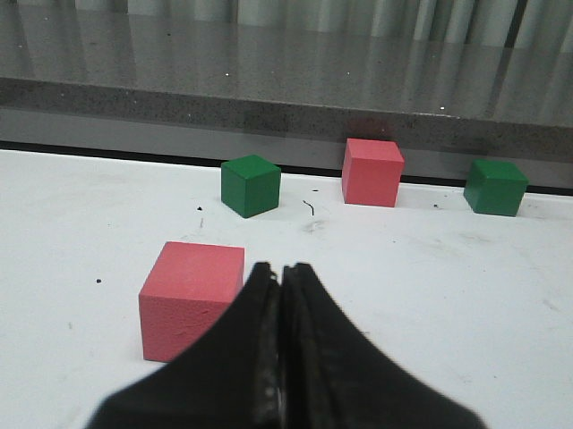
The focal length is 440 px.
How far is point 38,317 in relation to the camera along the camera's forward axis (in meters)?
0.33

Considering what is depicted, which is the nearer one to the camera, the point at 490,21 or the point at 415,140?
the point at 415,140

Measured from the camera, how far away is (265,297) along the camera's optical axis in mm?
101

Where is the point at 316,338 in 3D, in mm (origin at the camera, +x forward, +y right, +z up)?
(81, 5, -26)

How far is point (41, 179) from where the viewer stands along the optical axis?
0.52 metres

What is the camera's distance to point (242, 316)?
0.09m

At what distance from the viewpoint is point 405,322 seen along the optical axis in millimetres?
355

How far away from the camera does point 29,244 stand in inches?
16.06

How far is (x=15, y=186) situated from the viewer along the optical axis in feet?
1.64

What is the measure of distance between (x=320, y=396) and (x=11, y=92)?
24.25 inches

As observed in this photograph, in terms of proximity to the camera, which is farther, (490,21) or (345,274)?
(490,21)

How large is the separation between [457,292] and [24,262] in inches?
15.01

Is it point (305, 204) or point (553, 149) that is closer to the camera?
point (305, 204)

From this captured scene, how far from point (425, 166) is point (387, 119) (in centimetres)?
8.4

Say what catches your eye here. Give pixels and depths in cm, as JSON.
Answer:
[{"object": "red cube", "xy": [191, 299], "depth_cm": 27.5}]

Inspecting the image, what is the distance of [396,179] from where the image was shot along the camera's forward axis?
19.74 inches

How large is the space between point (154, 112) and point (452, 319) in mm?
414

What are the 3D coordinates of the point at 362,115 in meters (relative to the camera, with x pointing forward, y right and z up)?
(0.543, 0.093, 0.098)
